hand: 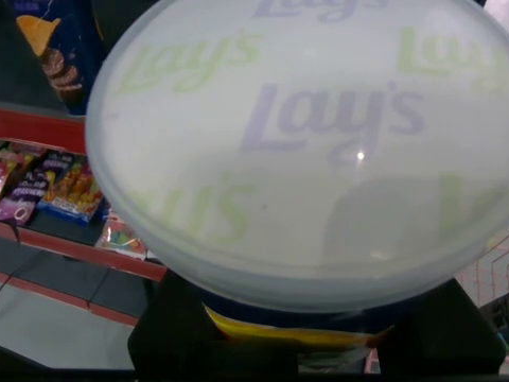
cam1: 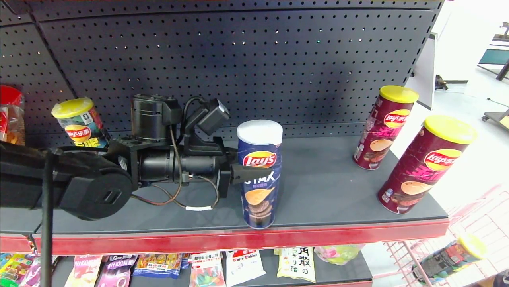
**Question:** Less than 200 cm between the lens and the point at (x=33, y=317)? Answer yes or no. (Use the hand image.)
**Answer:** Yes.

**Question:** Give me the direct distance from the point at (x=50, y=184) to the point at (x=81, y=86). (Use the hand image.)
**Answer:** ~65 cm.

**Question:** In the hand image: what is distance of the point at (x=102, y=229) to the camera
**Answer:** ~81 cm.

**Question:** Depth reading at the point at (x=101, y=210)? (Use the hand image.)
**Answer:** ~83 cm.

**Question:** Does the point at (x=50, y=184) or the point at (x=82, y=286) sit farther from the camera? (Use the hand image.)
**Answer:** The point at (x=82, y=286).

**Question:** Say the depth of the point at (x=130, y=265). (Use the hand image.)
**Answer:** ~78 cm.

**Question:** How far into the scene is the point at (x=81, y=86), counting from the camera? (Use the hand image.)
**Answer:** ~35 cm.

